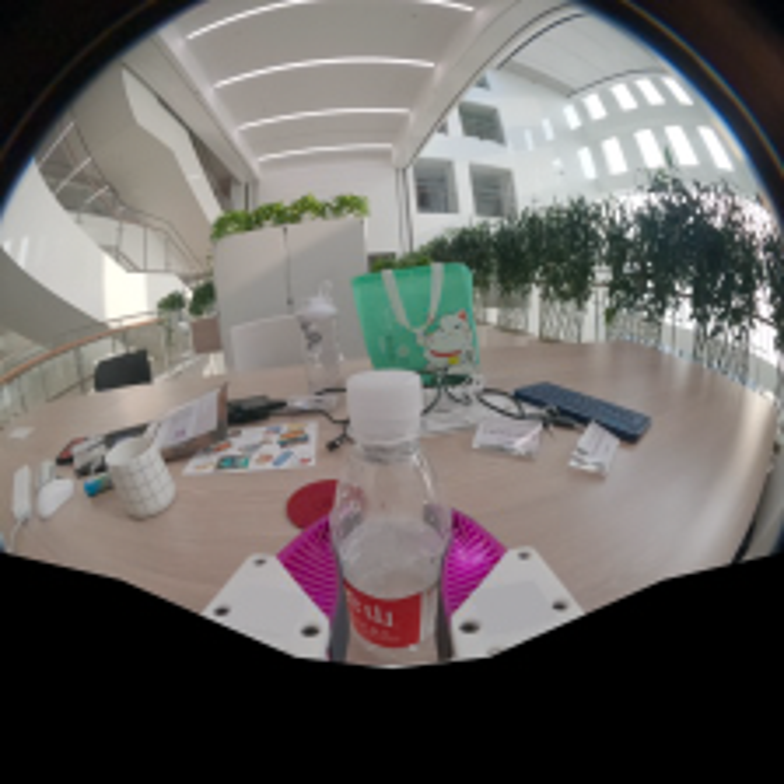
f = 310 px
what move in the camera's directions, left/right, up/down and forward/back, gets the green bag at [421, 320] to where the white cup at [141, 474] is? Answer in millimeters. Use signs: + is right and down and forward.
(-337, +235, -362)
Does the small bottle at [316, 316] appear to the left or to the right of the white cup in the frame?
right
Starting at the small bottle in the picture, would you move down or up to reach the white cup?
down
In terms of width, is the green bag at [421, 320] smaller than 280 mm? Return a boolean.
True
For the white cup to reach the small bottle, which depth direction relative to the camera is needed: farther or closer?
farther
